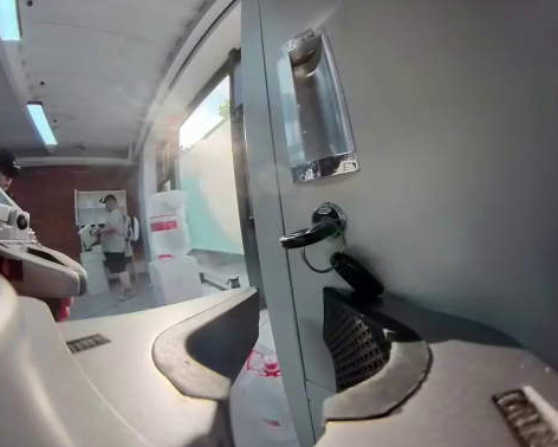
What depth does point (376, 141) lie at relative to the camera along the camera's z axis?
6.6 centimetres

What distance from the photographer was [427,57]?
4.1 centimetres

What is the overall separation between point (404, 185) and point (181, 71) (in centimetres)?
220.4

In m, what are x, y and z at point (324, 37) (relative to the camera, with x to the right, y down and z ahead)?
(0.024, -0.107, 0.068)

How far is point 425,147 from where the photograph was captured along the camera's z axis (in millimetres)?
53

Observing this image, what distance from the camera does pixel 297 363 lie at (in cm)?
12.4

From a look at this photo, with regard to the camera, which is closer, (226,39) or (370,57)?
(370,57)

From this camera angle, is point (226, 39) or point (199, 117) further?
point (199, 117)

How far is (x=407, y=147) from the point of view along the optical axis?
5.8 cm

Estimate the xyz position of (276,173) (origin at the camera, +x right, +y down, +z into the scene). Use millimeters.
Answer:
(-2, -32, 110)

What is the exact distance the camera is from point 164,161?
2774 millimetres

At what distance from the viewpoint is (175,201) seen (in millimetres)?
1172

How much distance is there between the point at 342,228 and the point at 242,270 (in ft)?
4.961

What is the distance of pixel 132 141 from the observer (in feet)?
9.094

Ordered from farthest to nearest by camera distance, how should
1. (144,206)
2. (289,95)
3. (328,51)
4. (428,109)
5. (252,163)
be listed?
(144,206) → (252,163) → (289,95) → (328,51) → (428,109)

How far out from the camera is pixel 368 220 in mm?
75

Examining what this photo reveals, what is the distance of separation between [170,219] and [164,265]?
12.05 inches

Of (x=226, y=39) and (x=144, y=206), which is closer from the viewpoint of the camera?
(x=226, y=39)

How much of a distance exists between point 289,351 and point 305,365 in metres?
0.017

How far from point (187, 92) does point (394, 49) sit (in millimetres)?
2358

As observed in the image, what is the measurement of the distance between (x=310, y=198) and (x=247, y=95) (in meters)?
0.103

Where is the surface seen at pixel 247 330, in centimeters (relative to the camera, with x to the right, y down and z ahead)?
(-1.8, 5.9, 9.2)

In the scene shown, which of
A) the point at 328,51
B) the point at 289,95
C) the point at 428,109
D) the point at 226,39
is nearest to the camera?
the point at 428,109
